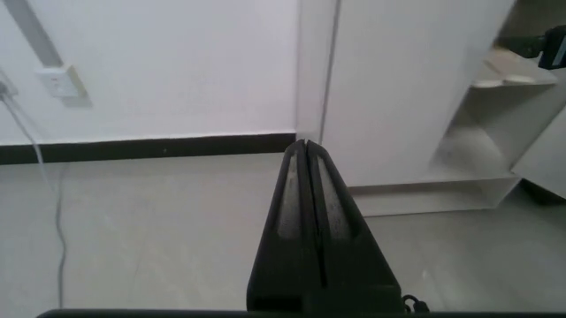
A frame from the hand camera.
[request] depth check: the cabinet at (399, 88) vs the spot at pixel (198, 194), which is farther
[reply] spot at pixel (198, 194)
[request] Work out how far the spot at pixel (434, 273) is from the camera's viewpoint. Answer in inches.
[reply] 23.4
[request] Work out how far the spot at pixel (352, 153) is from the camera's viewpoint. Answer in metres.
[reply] 0.511
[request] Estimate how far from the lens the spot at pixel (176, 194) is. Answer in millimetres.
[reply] 696
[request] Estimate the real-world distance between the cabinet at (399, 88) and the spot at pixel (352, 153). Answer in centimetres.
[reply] 13.6
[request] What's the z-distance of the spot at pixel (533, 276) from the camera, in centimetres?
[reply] 59.9
